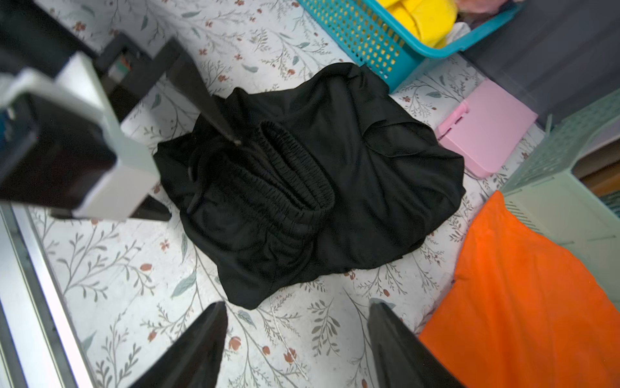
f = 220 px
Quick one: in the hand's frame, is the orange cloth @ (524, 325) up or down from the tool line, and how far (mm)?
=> Move the gripper 160 mm down.
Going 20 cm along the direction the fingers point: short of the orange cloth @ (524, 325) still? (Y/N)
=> N
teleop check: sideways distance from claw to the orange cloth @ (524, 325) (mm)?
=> That's 263 mm right.
